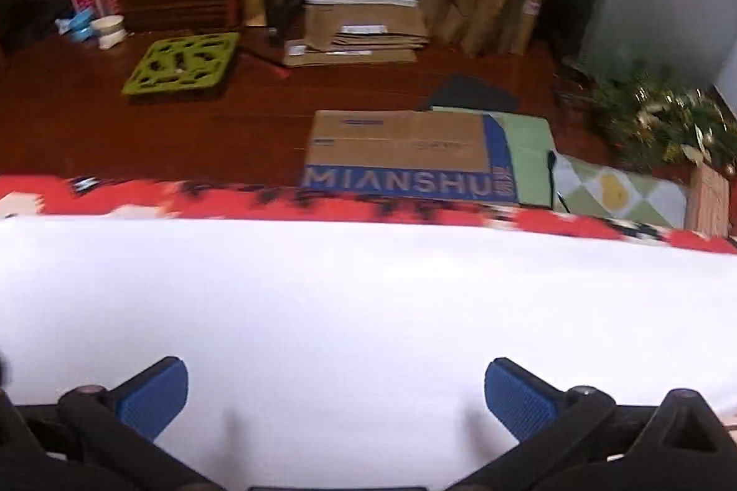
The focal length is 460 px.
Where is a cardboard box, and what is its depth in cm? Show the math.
Location: (421, 155)
Edge pixels: (307, 146), (512, 159)
Size in the image = √((512 - 307)² + (159 - 146)²) = 205 px
Real size ≈ 48.2 cm
Distance = focal length · real size / size in the image = 460 · 48.2 / 205 = 108.2 cm
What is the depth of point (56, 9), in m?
1.650
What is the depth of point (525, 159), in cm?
101.1
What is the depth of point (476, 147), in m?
1.036
